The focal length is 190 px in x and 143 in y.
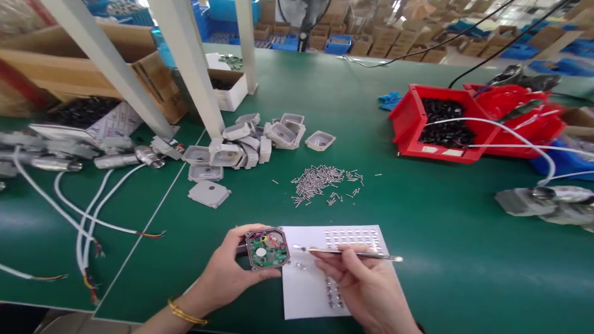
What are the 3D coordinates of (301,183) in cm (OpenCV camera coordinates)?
(0.9, 4.9, 41.9)

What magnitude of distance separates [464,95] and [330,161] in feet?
1.383

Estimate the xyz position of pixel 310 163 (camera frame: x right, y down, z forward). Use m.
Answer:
(0.028, -0.009, 0.466)

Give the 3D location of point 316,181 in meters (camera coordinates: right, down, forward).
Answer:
(0.040, 0.042, 0.429)

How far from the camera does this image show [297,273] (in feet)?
0.988

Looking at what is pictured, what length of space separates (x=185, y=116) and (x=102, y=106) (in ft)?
0.590

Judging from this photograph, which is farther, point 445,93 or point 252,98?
point 252,98

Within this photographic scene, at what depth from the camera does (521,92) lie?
0.535 meters

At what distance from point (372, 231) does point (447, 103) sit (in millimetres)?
505

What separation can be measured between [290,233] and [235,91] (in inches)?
19.72

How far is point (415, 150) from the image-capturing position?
1.580 ft

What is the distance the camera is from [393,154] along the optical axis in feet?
1.749

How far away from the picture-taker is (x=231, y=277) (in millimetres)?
224

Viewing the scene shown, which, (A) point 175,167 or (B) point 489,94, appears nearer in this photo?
(A) point 175,167

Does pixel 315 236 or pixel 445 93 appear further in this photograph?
pixel 445 93

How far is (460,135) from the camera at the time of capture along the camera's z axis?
0.511m

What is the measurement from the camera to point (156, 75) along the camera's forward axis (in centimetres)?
38.8

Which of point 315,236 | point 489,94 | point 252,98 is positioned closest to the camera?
point 315,236

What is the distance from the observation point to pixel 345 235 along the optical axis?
35.8 centimetres

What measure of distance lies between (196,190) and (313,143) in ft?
1.000

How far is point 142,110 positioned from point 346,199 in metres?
0.485

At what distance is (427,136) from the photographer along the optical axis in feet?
1.641

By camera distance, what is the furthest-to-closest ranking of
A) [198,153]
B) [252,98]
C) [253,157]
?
1. [252,98]
2. [198,153]
3. [253,157]
